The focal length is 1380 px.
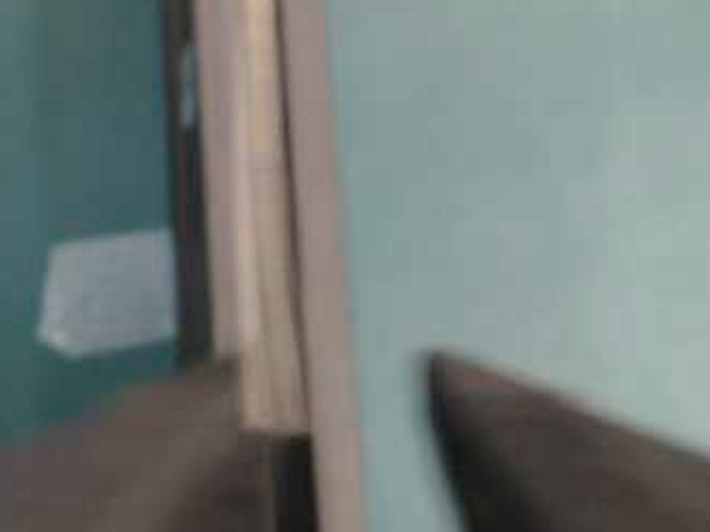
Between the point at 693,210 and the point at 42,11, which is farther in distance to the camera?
the point at 693,210

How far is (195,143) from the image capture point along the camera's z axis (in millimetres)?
189

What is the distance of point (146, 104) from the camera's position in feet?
0.74

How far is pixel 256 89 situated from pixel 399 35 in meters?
0.06

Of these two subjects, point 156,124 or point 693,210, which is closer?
point 156,124

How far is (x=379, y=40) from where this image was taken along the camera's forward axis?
243 mm

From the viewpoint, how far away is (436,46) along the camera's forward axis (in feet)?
0.81

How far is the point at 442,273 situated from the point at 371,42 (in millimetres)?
43

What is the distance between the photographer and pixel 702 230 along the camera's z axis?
0.832 ft

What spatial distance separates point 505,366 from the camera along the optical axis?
0.23m

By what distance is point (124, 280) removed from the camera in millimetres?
212

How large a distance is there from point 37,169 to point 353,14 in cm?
6.4

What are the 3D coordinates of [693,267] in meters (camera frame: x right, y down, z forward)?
(0.061, 0.000, 0.250)

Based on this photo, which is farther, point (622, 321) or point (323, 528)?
point (622, 321)

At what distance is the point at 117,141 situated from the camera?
0.22 metres

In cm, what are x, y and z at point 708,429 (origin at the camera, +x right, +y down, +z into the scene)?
(3.3, 1.5, 13.0)

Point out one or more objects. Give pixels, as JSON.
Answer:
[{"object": "blurred wire", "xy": [273, 236]}]
